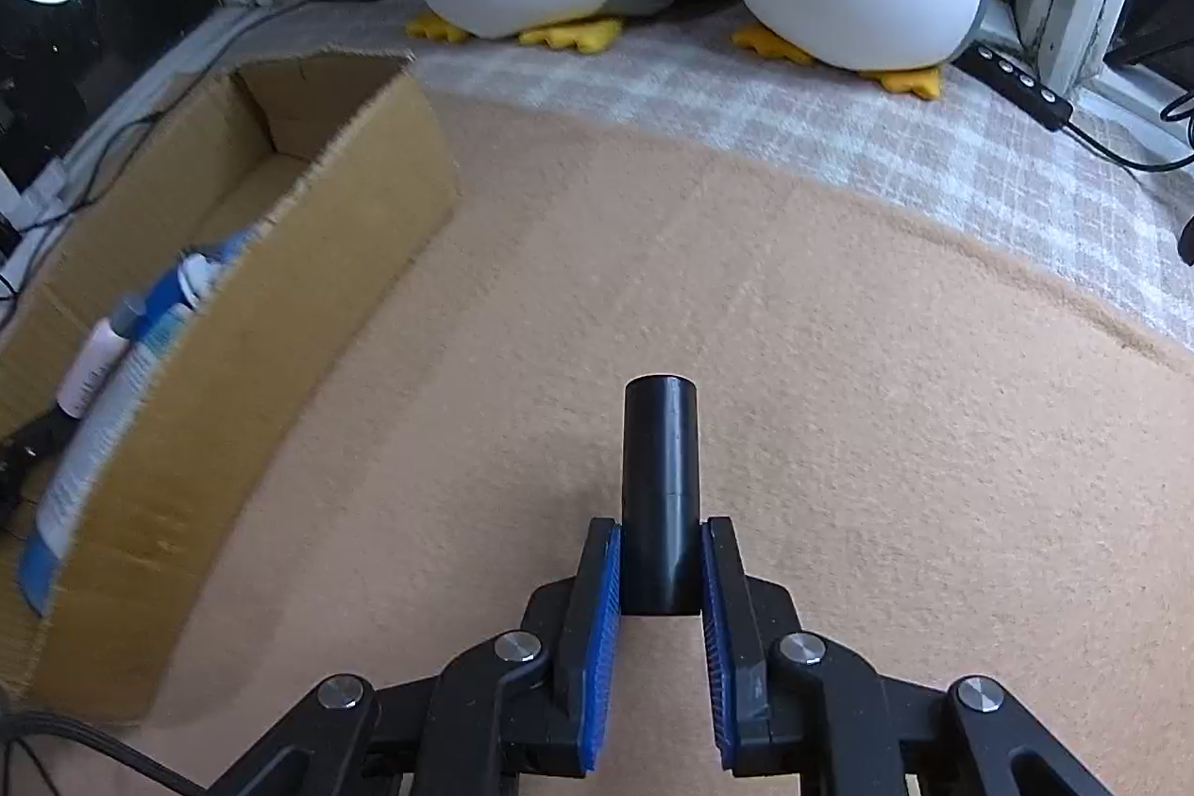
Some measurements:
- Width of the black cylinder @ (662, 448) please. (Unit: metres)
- It's about 0.016 m across.
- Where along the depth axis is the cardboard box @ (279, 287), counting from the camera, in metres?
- 0.145 m from the camera.
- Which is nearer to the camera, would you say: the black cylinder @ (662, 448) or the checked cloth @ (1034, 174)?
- The black cylinder, I think.
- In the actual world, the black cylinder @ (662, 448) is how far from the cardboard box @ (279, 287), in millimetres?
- The distance is about 122 mm.
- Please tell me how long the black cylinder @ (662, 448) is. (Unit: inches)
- It comes to about 2.0 in.
